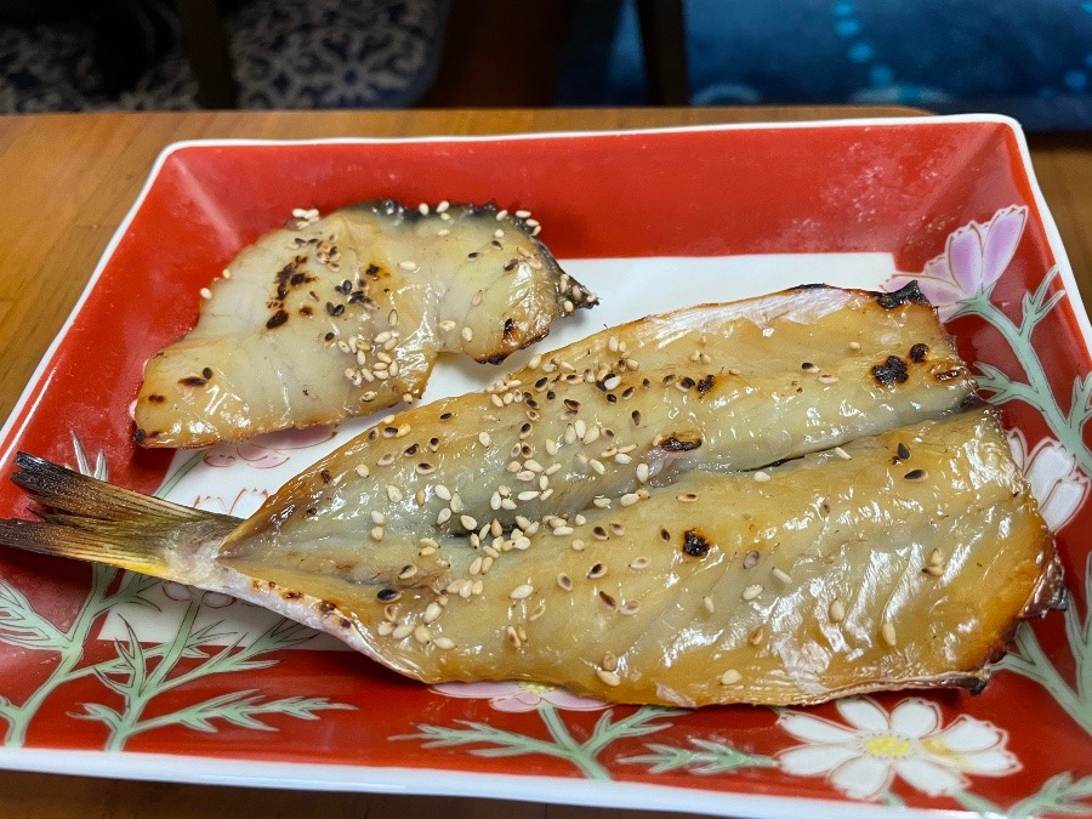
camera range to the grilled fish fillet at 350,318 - 187 millimetres.
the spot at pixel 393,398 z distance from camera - 186 millimetres.
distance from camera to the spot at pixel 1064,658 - 144 millimetres.
